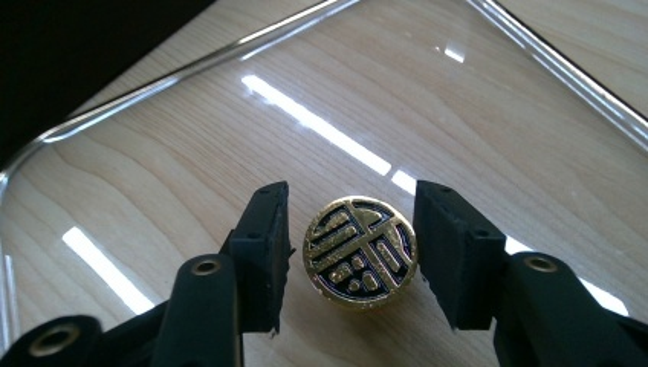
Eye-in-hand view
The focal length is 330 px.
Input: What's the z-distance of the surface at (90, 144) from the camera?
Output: About 15.2 cm
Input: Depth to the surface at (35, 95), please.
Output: About 14.5 cm
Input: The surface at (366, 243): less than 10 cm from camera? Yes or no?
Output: Yes
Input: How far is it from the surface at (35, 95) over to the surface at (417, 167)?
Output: About 16.8 cm
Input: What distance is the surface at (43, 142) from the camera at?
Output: About 15.4 cm
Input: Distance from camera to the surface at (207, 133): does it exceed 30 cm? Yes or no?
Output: No
